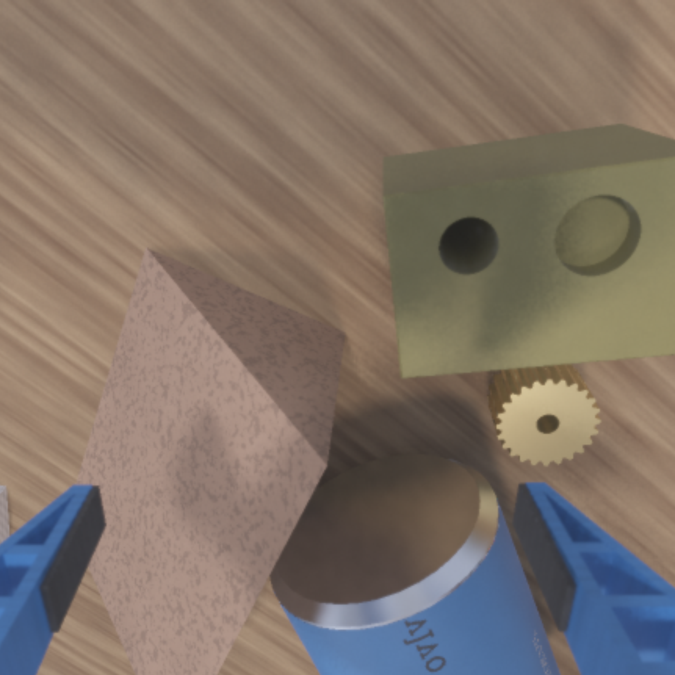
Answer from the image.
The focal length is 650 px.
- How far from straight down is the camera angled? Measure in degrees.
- 23°
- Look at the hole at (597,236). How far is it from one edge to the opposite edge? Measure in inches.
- 0.7 inches
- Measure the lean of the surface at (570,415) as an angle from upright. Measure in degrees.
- 90°
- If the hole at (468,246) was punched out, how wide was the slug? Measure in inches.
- 0.5 inches
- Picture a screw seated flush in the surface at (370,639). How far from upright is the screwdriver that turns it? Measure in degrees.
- 5°
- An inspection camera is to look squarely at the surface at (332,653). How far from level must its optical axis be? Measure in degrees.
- 61°
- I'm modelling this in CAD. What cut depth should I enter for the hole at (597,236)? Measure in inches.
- 0.3 inches
